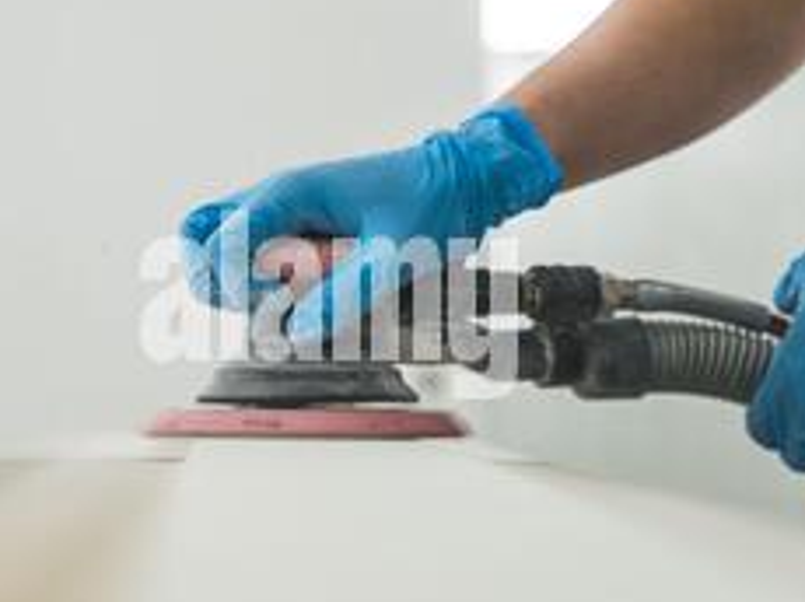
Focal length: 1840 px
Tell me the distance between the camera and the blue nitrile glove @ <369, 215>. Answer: Approximately 84.5 centimetres.
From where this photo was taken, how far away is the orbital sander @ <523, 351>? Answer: Approximately 84.2 centimetres.
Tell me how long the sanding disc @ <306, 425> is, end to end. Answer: Approximately 15.1 centimetres.
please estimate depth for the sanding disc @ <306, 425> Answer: Approximately 88.7 centimetres.
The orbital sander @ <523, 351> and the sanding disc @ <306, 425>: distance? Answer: Approximately 11.5 centimetres.
